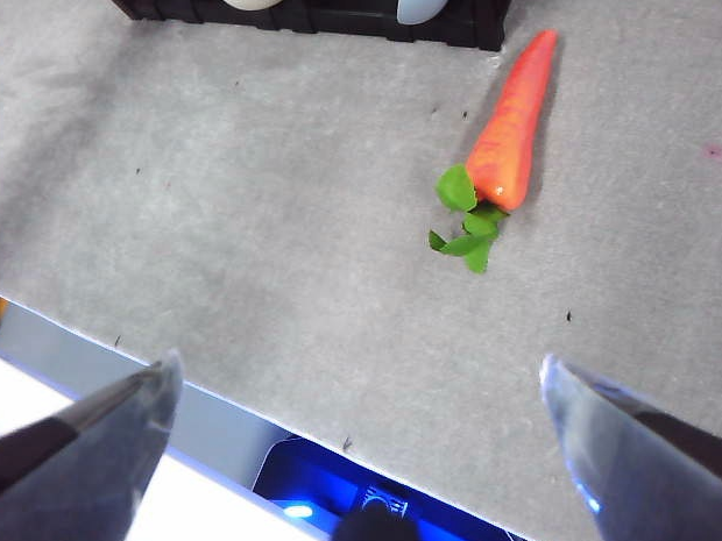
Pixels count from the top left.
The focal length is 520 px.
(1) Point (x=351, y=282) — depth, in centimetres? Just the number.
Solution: 38.2
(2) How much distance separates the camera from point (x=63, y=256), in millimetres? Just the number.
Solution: 492
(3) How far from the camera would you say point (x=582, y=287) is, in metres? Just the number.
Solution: 0.326
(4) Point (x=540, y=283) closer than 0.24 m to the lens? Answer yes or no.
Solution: No
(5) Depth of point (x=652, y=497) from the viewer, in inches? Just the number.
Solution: 3.7
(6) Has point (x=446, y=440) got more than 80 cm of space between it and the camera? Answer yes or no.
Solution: No
